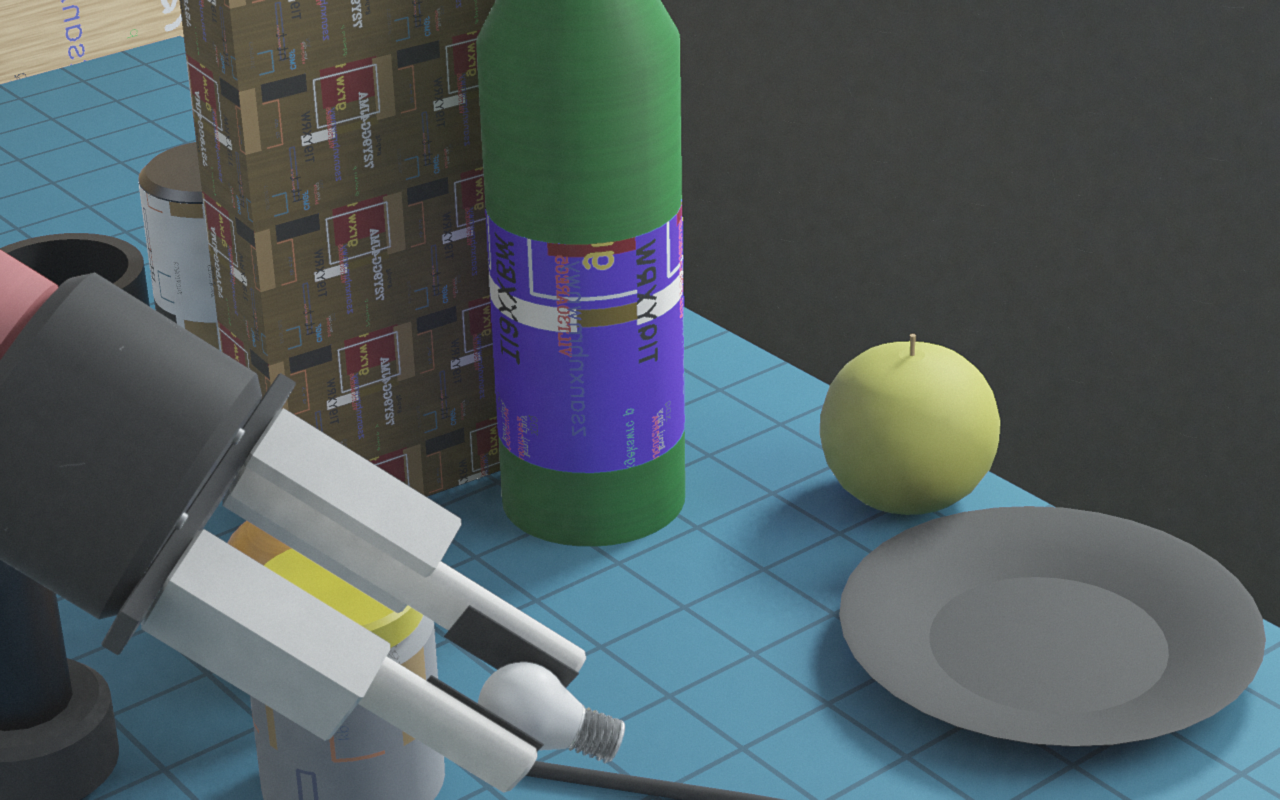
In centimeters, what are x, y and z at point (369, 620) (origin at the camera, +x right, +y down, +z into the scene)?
(-10.0, 8.2, 89.7)

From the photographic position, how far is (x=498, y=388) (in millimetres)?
1114

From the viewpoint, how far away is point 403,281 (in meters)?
1.102

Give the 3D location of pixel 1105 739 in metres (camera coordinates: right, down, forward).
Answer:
(0.184, 0.135, 0.958)

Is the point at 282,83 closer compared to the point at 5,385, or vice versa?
the point at 5,385

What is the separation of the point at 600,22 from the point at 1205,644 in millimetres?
366

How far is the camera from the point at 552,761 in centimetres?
98.1

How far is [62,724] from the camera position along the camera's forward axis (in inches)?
37.44

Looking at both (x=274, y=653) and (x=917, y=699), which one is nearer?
(x=274, y=653)

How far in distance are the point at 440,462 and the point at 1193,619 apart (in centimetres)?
35.9

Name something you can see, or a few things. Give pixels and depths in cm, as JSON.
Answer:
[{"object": "bulb", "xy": [550, 712], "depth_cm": 69.8}]

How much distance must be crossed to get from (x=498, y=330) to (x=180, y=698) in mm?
216

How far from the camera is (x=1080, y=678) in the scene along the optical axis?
1016 mm

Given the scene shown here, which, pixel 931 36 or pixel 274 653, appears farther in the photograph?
pixel 931 36

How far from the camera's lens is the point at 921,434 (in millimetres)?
1092

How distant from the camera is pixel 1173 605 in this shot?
1054 mm

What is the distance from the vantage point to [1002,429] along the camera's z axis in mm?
1563

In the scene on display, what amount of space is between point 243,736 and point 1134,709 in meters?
0.367
